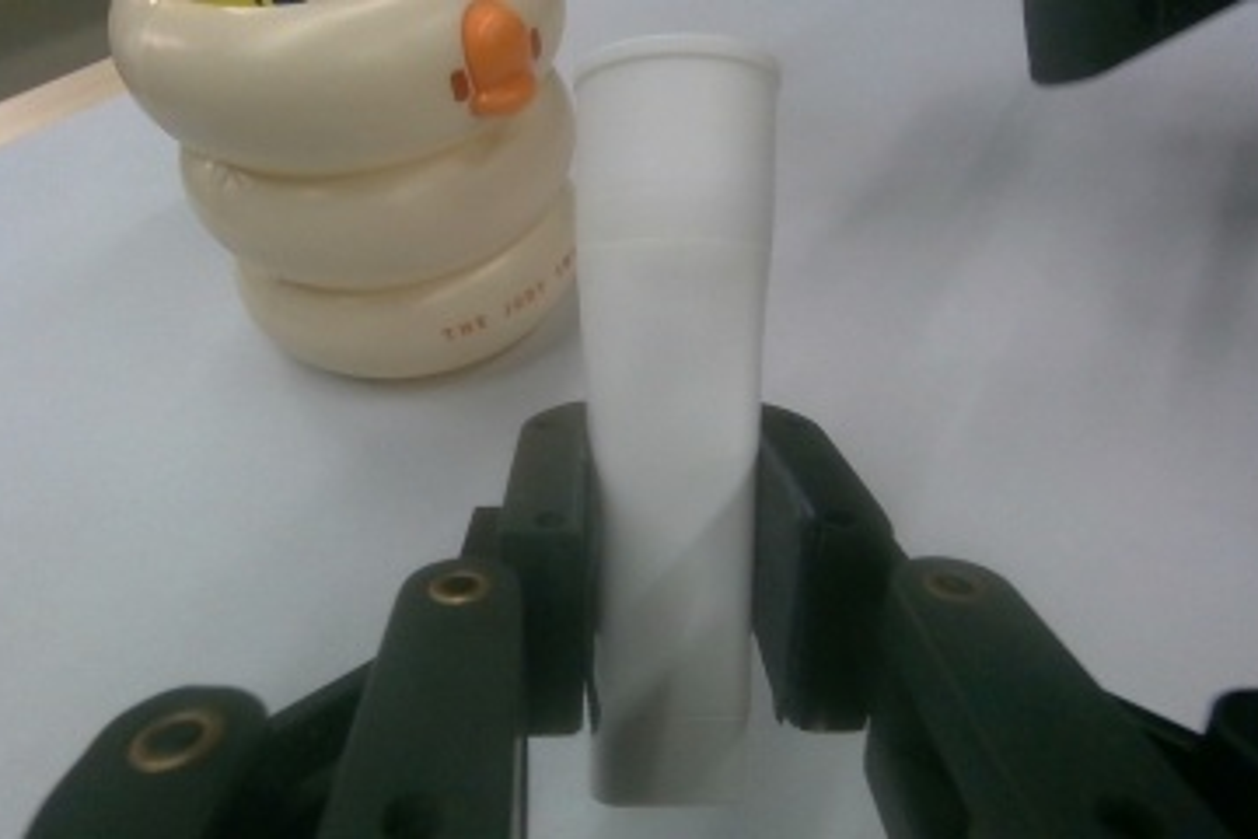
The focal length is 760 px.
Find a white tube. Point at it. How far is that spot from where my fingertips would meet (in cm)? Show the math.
Where the fingertips would meet: pixel (655, 470), depth: about 11.4 cm
White tube: pixel (676, 96), depth: about 7.4 cm
Forward = object depth - fingertip depth = 7.4 - 11.4 = -4.0 cm
Right of the fingertips: about -0.1 cm
Down from the fingertips: about -3.9 cm
Straight-line distance = sqrt(forward^2 + right^2 + down^2) = sqrt((-4.0)^2 + (-0.1)^2 + (-3.9)^2) = 5.6 cm
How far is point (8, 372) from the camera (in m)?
0.228
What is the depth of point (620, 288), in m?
0.078
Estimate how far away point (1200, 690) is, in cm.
14.8
